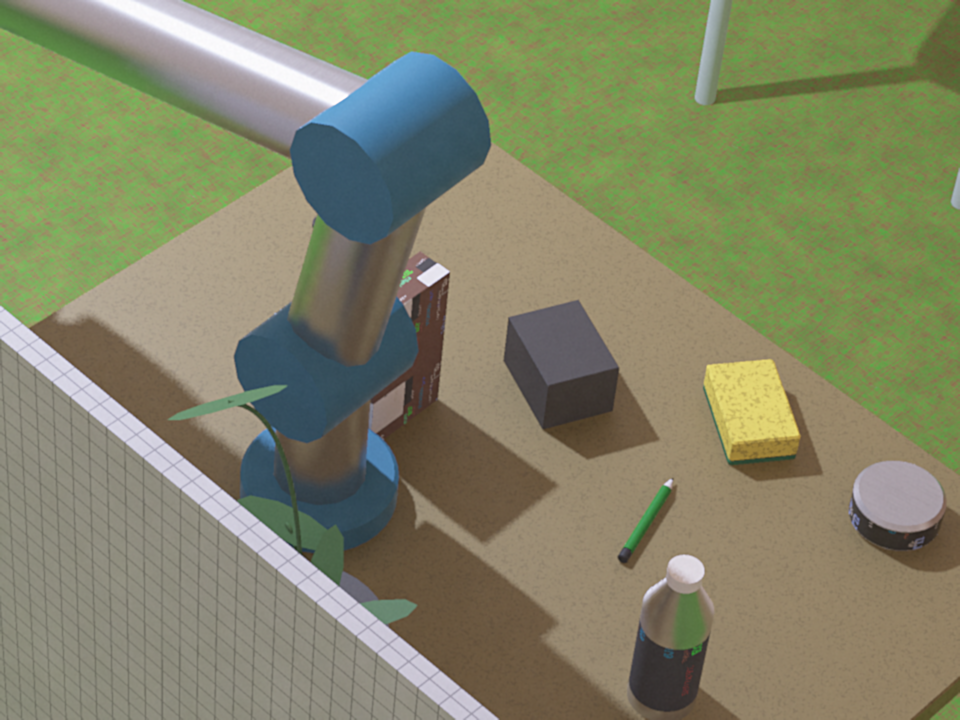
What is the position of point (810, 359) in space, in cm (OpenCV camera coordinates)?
(41.5, -0.1, 379.9)

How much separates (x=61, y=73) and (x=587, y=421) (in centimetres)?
148.1

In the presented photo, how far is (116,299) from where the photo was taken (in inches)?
113.27

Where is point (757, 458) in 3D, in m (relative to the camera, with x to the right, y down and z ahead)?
(0.256, 0.091, 2.790)

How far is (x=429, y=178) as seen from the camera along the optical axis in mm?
2334

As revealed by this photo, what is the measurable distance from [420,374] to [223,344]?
207 millimetres

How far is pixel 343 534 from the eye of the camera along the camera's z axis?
2663 millimetres

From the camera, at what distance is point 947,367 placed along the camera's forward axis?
12.492ft

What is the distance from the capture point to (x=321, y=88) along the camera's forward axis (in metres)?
2.370

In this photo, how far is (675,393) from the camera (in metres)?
2.847

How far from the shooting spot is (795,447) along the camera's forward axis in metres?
2.787

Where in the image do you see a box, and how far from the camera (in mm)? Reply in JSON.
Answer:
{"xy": [560, 364], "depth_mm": 2778}

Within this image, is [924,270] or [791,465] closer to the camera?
[791,465]

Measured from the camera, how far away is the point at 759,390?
281.4cm

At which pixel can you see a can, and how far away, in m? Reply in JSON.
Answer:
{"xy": [897, 505], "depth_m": 2.724}

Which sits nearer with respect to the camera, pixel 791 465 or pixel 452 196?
pixel 791 465

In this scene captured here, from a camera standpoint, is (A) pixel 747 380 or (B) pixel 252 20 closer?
(A) pixel 747 380

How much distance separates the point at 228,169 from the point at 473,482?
1300 millimetres

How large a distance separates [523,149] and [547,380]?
1300mm
